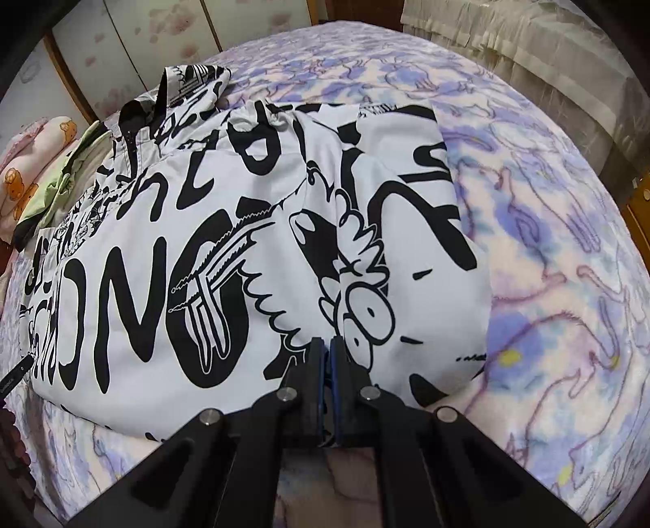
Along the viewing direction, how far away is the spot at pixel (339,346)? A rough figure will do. about 0.11 metres
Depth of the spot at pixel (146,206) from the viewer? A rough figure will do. about 0.16 metres
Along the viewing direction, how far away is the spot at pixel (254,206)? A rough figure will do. about 0.15 metres
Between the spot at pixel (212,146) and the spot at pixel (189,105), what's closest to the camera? the spot at pixel (212,146)
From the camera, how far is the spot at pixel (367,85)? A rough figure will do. about 0.22 metres
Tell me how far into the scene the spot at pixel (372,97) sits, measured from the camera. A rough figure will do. about 0.20 metres
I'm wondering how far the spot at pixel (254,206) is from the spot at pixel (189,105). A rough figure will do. about 0.28 metres
